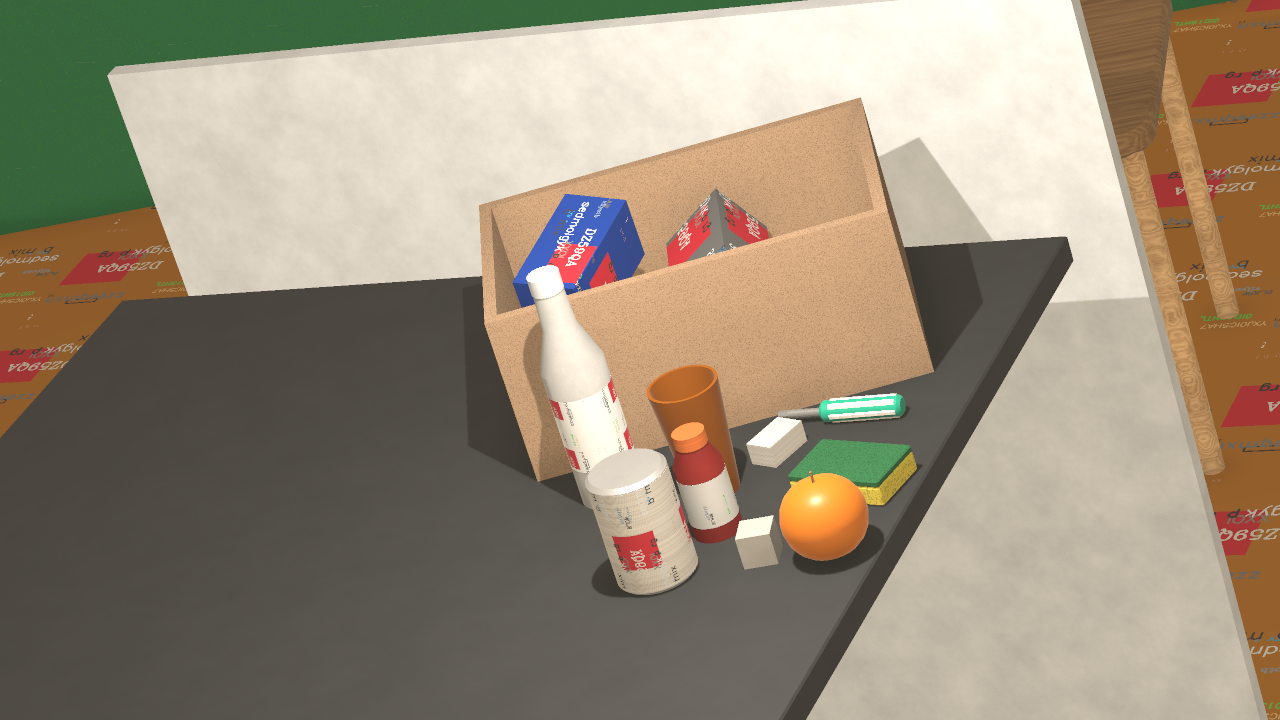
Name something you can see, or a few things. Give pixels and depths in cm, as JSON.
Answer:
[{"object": "block", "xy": [759, 542], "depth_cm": 400.9}, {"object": "screwdriver", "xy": [853, 408], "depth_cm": 419.3}]

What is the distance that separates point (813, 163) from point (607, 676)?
0.69m

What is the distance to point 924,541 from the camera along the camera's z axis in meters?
4.84

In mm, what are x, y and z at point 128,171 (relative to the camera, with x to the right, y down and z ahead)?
(-779, -287, 7042)

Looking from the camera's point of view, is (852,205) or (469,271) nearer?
(852,205)

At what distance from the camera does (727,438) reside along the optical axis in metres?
4.13

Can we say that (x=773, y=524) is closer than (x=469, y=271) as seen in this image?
Yes

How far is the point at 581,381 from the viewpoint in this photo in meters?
4.13

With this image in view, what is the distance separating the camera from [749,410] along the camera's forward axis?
13.957 feet

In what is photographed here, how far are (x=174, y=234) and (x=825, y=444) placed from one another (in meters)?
1.12

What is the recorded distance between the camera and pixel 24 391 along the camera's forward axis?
260.16 inches

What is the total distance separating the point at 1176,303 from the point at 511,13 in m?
1.72

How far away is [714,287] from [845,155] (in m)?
0.29

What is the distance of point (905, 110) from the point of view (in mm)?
4563

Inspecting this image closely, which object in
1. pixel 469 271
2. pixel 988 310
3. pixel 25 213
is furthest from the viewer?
pixel 25 213

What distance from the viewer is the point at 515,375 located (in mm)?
4226

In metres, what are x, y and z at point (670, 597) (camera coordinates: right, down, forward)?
(0.027, 0.207, 4.019)

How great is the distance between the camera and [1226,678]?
4.79 m
